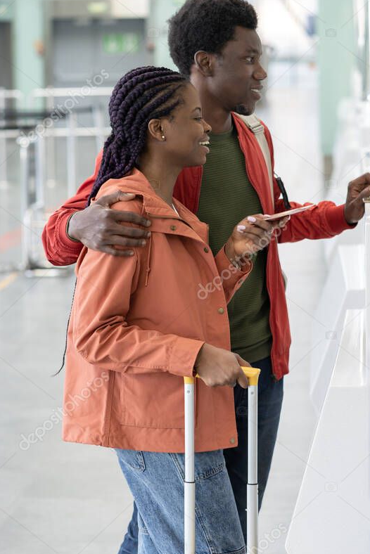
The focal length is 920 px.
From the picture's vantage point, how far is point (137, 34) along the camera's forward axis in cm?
1874

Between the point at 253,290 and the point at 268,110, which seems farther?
the point at 268,110

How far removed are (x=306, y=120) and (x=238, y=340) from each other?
755 inches

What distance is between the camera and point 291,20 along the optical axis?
29.2m

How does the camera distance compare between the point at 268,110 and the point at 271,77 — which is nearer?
the point at 268,110

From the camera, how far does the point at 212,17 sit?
7.53ft

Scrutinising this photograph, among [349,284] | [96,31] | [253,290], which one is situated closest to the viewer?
[253,290]

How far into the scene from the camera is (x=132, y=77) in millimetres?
1952

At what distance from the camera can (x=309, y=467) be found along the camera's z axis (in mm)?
2659

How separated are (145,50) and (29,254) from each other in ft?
37.2

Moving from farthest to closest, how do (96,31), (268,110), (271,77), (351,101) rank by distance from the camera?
(271,77) → (268,110) → (96,31) → (351,101)

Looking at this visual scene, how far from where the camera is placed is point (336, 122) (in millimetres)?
14546

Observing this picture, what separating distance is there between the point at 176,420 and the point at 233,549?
322 millimetres

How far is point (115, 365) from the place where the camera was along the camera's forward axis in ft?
5.95

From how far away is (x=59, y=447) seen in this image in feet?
14.5

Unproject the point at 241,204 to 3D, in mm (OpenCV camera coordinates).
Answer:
(143, -182, 2340)

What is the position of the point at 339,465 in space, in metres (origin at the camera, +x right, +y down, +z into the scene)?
(0.45, 0.55, 2.66)

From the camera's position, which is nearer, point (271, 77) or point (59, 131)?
point (59, 131)

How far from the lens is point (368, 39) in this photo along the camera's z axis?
17.3 feet

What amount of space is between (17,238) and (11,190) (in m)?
3.67

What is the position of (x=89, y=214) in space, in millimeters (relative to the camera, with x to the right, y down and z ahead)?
(-195, -129, 1901)

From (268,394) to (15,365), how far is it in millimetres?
3484

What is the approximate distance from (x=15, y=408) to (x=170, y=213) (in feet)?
10.8
